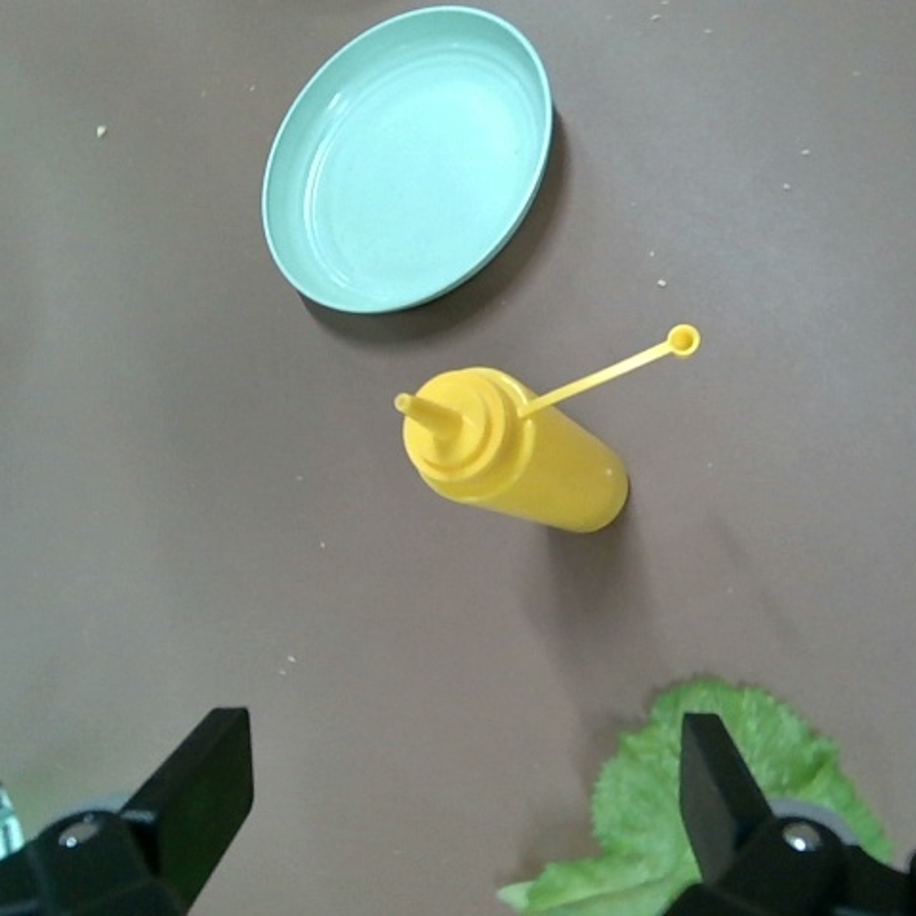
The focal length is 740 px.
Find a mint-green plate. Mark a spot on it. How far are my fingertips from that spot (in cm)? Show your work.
Where the fingertips would meet: at (473, 730), depth ≈ 16.4 cm
Mint-green plate: at (409, 153), depth ≈ 46.1 cm
Ahead = object depth - fingertip depth = 46.1 - 16.4 = 29.7 cm
Right of the fingertips ≈ -6.0 cm
Down from the fingertips ≈ -25.3 cm
Distance = √(ahead² + right² + down²) = √(29.7² + (-6.0)² + (-25.3)²) = 39.5 cm
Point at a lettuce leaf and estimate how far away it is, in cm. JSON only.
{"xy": [642, 869], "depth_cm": 31.6}
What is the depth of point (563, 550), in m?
0.375
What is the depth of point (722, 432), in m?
0.357
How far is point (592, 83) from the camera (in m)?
0.426
